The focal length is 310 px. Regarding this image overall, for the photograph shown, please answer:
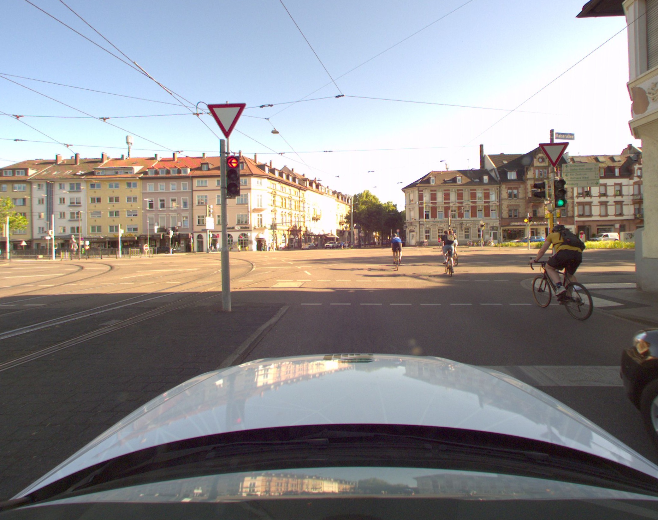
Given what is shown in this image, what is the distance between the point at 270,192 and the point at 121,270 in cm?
4514

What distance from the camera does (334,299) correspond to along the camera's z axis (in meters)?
7.63

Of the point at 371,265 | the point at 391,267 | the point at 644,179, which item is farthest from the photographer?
the point at 371,265

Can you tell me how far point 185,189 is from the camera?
194 ft

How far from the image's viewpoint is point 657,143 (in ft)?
21.5

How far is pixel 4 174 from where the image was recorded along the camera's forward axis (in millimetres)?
62108

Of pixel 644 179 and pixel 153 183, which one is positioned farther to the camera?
pixel 153 183

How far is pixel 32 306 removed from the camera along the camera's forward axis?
7.64 metres

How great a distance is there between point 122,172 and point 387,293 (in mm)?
68358

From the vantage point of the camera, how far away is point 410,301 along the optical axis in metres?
7.36

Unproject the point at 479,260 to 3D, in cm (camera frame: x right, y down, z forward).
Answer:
(913, 3, 1803)

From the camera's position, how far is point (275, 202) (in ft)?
206

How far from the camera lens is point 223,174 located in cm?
636

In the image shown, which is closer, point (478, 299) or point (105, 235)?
point (478, 299)

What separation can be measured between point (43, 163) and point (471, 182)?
287ft

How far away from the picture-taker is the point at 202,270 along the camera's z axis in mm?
15889

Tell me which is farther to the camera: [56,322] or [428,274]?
[428,274]

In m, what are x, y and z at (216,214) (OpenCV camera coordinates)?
(-21.14, -8.74, 58.90)

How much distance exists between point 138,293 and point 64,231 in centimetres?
6902

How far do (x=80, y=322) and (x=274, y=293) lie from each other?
12.8 feet

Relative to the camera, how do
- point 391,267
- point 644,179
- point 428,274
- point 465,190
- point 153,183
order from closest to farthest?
point 644,179, point 428,274, point 391,267, point 465,190, point 153,183

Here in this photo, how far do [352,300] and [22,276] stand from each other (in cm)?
1773

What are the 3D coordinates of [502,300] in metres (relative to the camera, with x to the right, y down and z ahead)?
(4.18, 0.96, 7.22)
